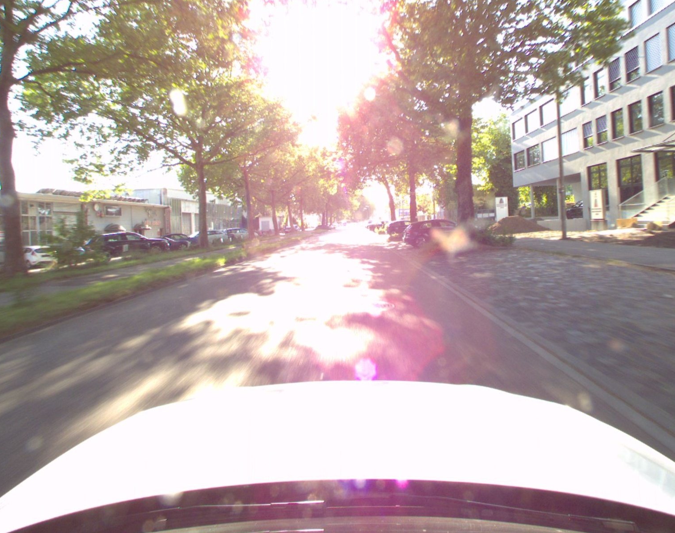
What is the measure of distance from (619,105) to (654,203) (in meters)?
9.56

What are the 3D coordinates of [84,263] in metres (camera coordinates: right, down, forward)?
(-10.03, -0.19, 17.47)

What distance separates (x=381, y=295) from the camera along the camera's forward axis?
860cm

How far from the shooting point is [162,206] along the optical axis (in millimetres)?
56126

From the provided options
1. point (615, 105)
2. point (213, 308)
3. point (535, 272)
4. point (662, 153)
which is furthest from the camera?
point (615, 105)

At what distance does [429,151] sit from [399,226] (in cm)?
1651

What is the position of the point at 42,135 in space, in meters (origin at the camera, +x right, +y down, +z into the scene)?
(-11.54, -5.08, 16.74)

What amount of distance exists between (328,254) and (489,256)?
7.62 metres

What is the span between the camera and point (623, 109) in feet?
90.9

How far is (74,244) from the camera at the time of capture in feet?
54.4

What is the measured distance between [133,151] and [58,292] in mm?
20424

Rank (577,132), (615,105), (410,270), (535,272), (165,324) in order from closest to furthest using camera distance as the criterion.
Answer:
(165,324), (535,272), (410,270), (615,105), (577,132)

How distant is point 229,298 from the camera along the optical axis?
8.96m

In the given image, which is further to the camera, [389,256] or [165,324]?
[389,256]

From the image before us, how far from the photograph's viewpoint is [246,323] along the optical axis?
6762 millimetres

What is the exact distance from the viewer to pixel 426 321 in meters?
6.53

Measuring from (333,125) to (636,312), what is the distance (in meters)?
27.6

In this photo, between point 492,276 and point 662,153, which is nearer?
point 492,276

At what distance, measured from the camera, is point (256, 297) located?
29.5ft

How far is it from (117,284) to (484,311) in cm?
876

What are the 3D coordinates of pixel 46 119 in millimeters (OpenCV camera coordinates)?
(-11024, -5535, 16080)

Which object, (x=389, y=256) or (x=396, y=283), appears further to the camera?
(x=389, y=256)

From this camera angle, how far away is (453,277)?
10.9 meters
